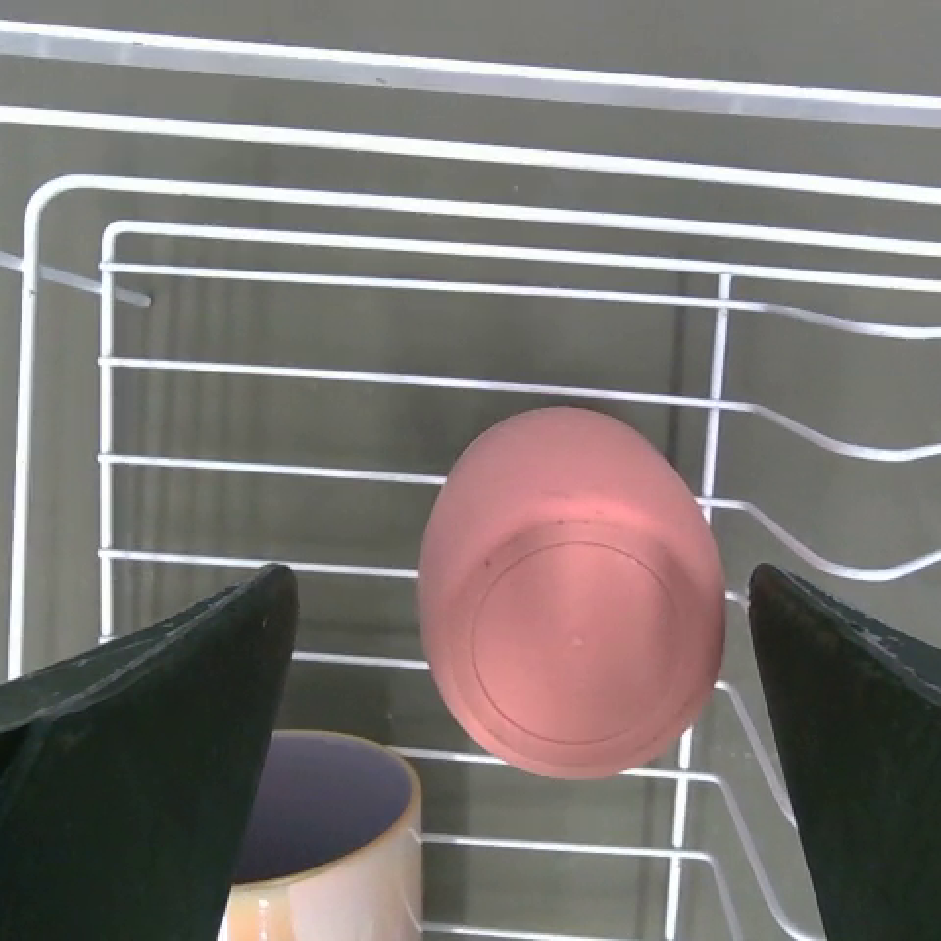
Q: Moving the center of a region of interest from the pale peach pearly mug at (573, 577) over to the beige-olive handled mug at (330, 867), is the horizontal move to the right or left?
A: left
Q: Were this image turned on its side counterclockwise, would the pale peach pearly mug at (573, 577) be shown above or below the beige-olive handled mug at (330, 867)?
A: above
